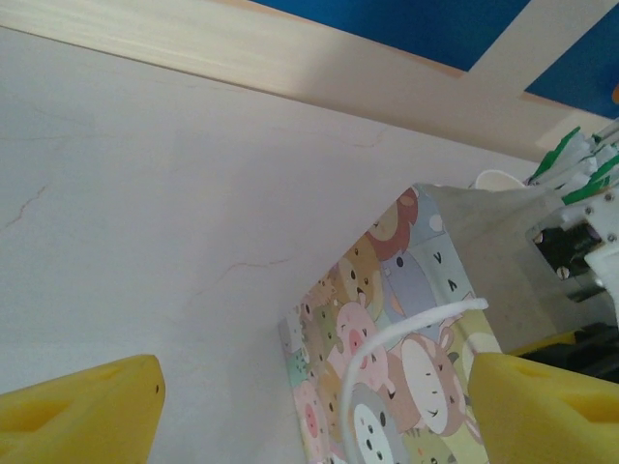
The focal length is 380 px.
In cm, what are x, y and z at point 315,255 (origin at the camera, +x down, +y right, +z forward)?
(3.0, 0.7, 47.6)

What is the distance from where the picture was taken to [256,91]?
1.889 ft

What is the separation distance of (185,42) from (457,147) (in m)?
0.499

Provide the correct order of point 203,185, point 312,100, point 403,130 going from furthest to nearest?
point 403,130
point 312,100
point 203,185

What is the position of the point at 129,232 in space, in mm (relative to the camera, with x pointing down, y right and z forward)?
(1, -192, 401)

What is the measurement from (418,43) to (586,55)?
282 mm

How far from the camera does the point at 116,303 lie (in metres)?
0.363

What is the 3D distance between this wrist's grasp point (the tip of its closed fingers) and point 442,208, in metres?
0.121

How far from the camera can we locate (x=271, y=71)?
21.94 inches

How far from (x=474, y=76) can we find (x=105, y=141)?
54.8cm

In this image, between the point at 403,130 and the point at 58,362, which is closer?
the point at 58,362

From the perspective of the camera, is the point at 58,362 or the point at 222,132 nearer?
the point at 58,362

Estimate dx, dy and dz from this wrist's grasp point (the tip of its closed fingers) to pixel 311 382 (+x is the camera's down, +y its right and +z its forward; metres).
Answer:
(0.098, 0.000, 0.241)

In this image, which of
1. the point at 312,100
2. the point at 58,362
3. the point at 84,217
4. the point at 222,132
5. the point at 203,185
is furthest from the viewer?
the point at 312,100

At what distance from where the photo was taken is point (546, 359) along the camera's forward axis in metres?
0.167

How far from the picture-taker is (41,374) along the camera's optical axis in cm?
31.5

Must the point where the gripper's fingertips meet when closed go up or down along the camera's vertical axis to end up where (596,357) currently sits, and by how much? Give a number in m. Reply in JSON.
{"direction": "down", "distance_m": 0.021}

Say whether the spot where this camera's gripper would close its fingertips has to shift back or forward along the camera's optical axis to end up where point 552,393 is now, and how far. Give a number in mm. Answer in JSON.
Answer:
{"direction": "back", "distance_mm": 25}

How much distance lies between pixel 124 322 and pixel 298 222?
0.753 feet

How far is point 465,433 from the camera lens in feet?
0.548

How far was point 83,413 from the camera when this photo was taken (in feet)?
0.213

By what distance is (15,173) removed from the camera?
0.384m

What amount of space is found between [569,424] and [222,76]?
58.4 centimetres

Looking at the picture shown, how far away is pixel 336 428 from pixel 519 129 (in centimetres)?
68.0

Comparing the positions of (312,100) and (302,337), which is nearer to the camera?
(302,337)

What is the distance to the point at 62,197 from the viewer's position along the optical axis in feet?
1.283

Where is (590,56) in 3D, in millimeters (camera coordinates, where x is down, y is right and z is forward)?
(-275, 441, 593)
